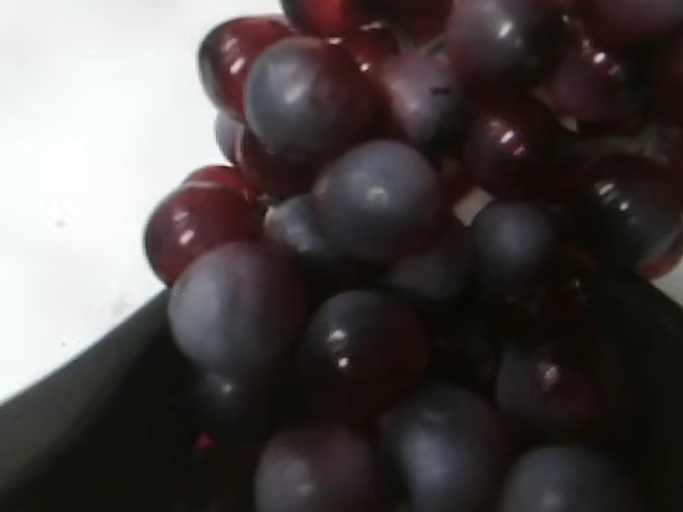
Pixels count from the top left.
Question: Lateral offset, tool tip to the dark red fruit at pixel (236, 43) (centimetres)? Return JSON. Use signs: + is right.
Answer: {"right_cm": -2.9}

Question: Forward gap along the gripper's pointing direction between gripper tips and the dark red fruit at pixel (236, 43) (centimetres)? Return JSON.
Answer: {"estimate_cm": 0.8}

